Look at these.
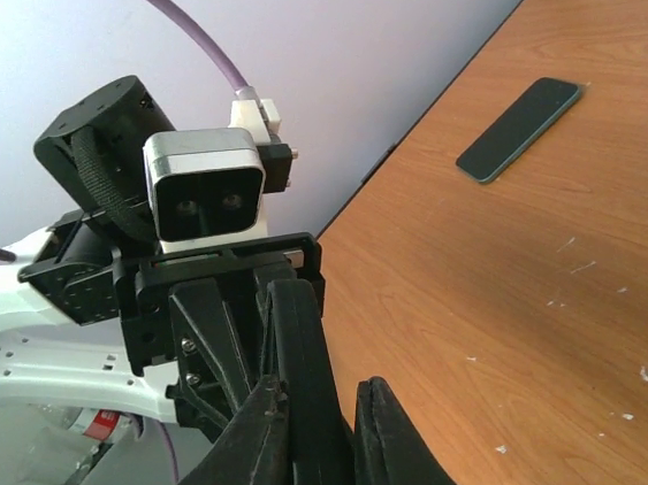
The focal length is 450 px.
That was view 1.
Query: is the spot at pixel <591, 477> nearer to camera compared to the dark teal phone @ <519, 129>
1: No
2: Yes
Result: 2: Yes
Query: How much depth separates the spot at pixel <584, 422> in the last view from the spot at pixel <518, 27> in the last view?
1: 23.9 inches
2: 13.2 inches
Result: 2: 13.2 inches
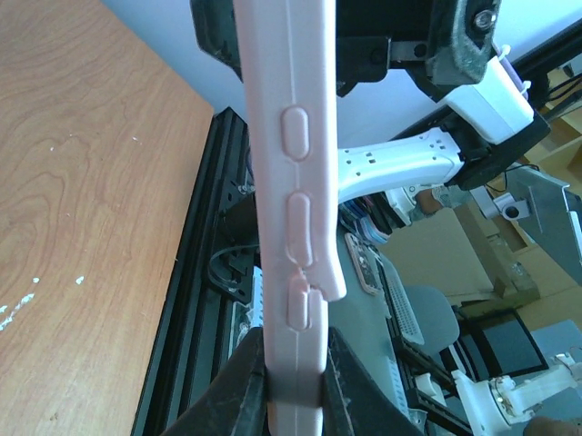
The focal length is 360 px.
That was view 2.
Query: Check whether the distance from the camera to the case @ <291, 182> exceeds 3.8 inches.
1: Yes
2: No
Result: 2: No
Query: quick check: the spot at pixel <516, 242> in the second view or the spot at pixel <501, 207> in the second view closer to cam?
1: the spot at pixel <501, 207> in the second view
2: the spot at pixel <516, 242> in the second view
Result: 1: the spot at pixel <501, 207> in the second view
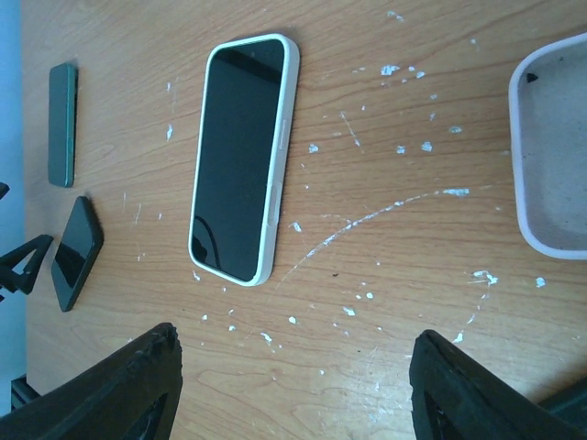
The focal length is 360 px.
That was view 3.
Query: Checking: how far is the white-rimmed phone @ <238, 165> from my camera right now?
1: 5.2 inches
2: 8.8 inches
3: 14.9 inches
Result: 2: 8.8 inches
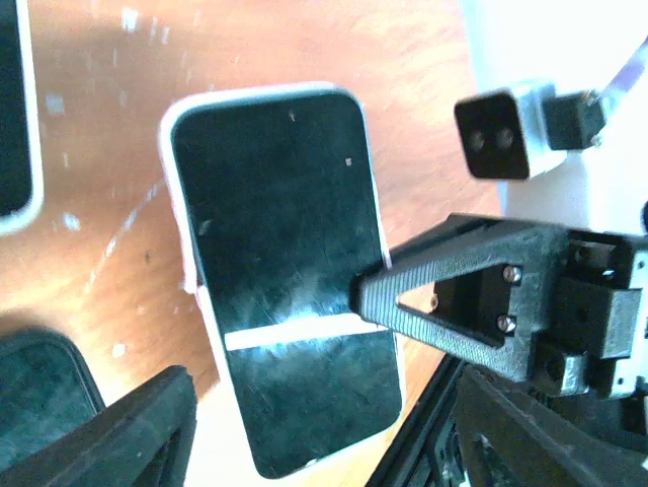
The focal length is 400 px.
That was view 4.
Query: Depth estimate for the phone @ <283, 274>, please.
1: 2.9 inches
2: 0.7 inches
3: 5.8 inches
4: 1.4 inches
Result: 3: 5.8 inches
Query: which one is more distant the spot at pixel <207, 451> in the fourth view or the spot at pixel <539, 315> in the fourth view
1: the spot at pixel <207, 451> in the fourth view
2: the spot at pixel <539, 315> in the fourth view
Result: 1: the spot at pixel <207, 451> in the fourth view
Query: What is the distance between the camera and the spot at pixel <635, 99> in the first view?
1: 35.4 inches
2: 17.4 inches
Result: 2: 17.4 inches
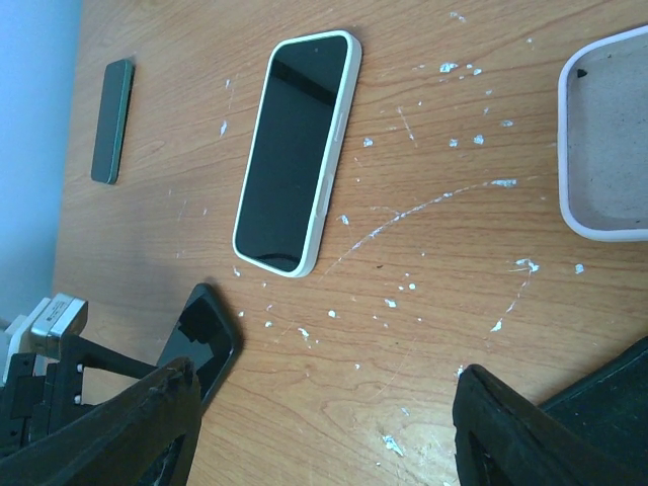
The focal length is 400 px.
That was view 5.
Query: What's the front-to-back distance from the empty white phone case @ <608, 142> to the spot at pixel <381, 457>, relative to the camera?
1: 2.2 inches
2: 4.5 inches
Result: 1: 2.2 inches
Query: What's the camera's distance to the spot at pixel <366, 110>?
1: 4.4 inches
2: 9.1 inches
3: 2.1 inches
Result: 2: 9.1 inches
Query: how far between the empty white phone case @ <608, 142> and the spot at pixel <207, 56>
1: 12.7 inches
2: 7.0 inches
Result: 1: 12.7 inches
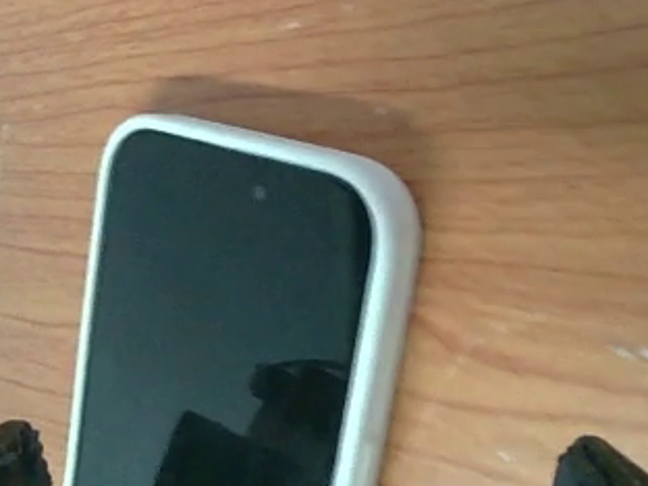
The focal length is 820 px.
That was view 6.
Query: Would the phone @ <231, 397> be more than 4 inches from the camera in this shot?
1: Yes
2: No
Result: 1: Yes
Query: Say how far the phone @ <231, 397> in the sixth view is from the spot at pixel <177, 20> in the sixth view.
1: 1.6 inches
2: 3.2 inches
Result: 2: 3.2 inches
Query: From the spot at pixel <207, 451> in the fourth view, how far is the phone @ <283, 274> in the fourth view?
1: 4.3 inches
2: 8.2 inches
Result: 1: 4.3 inches
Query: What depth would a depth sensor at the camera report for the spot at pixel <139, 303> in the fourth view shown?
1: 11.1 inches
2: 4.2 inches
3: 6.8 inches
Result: 3: 6.8 inches
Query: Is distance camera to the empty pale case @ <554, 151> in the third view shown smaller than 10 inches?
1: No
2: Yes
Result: 2: Yes
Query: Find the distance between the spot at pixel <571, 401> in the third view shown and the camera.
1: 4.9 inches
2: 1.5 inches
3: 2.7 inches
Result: 1: 4.9 inches
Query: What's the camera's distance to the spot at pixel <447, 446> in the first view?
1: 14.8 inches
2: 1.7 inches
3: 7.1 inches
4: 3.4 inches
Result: 1: 14.8 inches
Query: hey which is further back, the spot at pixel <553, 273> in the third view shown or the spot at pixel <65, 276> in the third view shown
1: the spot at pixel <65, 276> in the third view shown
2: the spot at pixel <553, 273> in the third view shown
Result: 1: the spot at pixel <65, 276> in the third view shown
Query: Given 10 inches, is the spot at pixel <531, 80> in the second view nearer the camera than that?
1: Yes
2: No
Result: 2: No
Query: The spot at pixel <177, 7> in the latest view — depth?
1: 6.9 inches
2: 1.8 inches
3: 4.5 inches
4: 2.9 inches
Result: 1: 6.9 inches
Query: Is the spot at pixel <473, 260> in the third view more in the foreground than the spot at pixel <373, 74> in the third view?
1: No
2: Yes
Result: 2: Yes
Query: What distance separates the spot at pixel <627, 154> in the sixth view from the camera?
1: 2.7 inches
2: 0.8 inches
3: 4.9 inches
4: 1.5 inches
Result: 3: 4.9 inches
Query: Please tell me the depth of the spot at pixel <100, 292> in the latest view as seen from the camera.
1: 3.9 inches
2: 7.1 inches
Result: 2: 7.1 inches
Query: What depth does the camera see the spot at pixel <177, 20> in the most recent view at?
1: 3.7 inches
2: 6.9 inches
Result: 2: 6.9 inches
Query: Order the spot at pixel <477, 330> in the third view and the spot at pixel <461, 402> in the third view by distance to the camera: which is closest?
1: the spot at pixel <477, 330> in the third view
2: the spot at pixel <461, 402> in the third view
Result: 2: the spot at pixel <461, 402> in the third view
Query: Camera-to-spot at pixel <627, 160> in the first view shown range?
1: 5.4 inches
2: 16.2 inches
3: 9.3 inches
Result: 2: 16.2 inches
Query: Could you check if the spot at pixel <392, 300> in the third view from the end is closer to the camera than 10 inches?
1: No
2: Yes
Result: 2: Yes
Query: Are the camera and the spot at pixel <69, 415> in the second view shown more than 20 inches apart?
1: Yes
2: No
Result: 2: No
